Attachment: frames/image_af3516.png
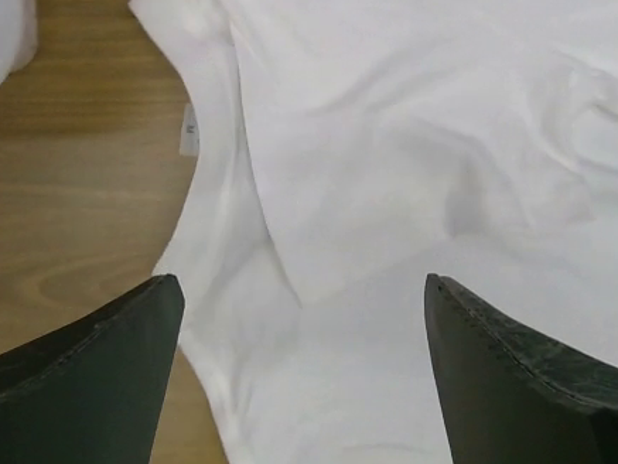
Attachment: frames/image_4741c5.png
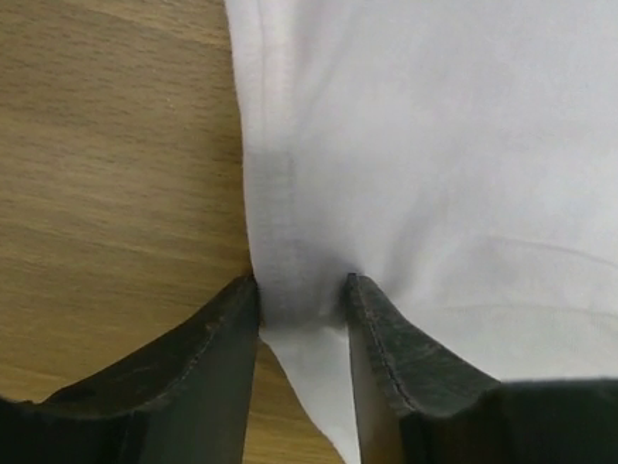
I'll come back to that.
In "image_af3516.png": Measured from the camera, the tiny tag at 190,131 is 0.298 m away.
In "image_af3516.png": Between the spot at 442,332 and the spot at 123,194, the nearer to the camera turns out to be the spot at 442,332.
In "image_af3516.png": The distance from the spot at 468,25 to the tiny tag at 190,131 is 0.162 m.
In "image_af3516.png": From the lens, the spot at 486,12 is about 0.295 m away.
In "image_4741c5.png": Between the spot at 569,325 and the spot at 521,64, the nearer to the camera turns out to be the spot at 521,64.
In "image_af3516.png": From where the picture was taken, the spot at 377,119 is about 0.300 m away.
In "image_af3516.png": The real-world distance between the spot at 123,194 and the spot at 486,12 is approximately 0.220 m.
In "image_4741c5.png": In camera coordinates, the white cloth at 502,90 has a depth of 0.128 m.
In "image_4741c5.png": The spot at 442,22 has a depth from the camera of 0.122 m.
